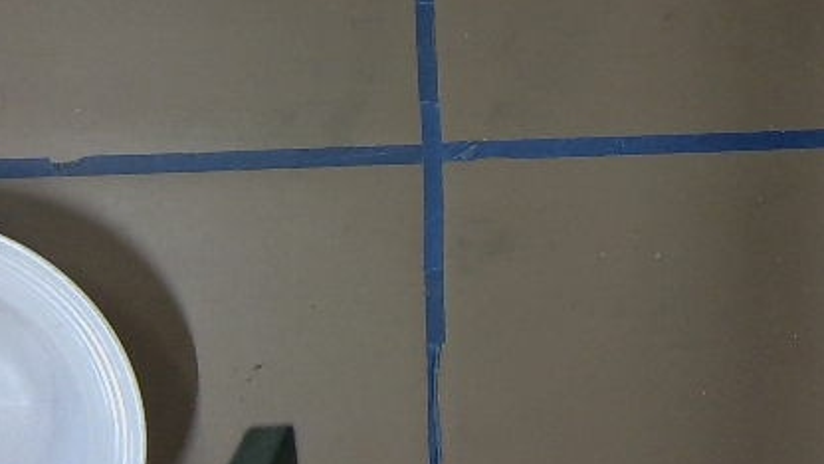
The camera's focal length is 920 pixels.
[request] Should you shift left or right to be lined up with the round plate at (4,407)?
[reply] Should be left.
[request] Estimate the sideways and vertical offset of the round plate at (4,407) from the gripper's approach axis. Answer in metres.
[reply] It's 0.268 meters left and 0.129 meters down.
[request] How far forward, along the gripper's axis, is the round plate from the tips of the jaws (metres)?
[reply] 0.298 meters from the fingertips.
